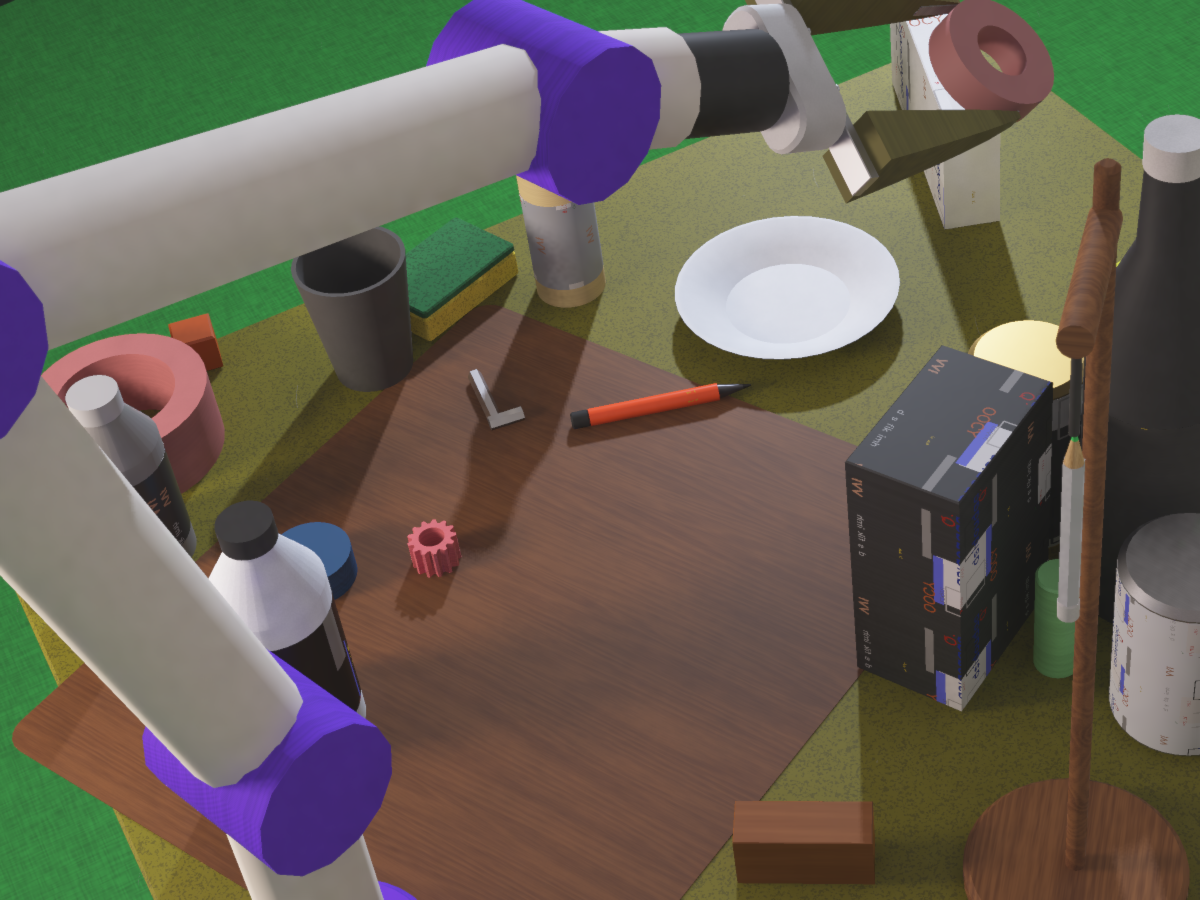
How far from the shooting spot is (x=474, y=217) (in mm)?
3118

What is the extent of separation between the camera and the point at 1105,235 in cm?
77.0

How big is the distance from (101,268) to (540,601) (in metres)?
0.548

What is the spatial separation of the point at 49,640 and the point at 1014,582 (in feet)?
1.828

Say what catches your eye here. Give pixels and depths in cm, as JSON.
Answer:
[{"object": "block", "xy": [199, 339], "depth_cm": 142.2}, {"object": "pencil", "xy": [1071, 533], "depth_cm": 78.5}]

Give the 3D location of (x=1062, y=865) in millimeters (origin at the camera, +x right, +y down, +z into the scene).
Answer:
(225, 203, 1063)

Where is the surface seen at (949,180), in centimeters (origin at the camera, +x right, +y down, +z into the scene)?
(22.9, -17.6, 142.7)

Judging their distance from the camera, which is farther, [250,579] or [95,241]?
[250,579]

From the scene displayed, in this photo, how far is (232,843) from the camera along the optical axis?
37.90 inches

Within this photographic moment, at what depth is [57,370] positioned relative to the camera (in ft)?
4.538

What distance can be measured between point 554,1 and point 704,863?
2588 millimetres

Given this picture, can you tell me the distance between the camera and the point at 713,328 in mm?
1390

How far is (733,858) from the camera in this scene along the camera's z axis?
1106mm

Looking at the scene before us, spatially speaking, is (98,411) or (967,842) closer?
(967,842)

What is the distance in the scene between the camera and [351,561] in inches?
50.17

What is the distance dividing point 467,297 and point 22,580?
0.689 meters

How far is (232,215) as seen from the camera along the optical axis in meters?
0.791

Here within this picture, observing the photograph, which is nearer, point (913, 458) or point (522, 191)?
point (913, 458)
